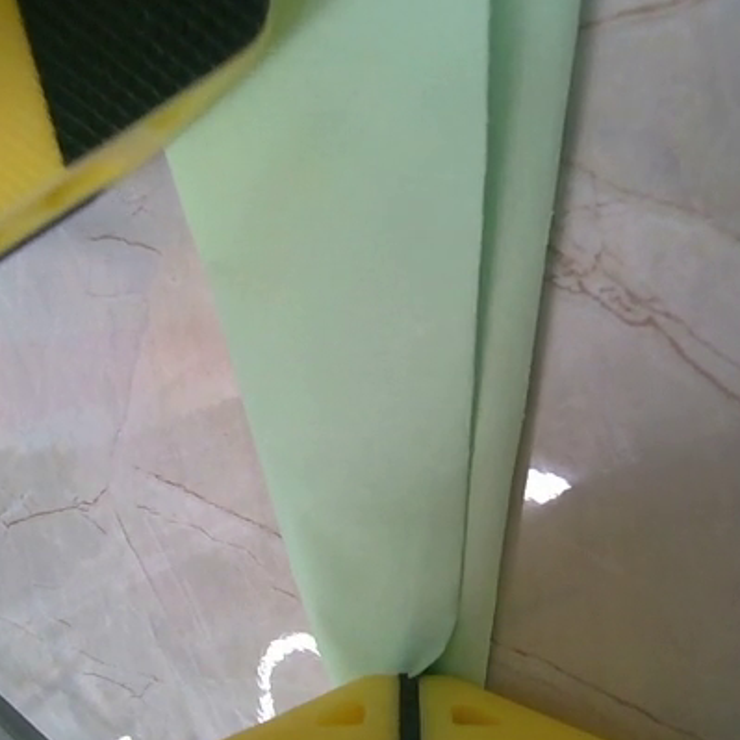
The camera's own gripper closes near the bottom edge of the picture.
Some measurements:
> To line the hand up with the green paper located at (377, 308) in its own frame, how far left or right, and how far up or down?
Move 0.004 m to the left and 0.051 m up.
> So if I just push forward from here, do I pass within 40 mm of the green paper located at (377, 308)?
No
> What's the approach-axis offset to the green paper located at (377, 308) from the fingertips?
Around 0.007 m to go.
